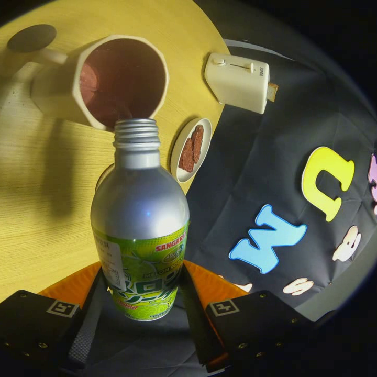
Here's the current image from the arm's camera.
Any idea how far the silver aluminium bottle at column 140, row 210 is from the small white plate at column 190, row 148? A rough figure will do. Close to 41 cm.
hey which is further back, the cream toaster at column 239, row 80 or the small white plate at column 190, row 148 The small white plate sits farther back.
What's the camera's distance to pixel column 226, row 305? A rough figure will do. Around 7 cm.
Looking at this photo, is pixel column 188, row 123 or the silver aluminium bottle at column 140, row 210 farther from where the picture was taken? Pixel column 188, row 123 is more distant.
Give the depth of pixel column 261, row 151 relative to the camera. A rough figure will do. Looks like 68 cm.
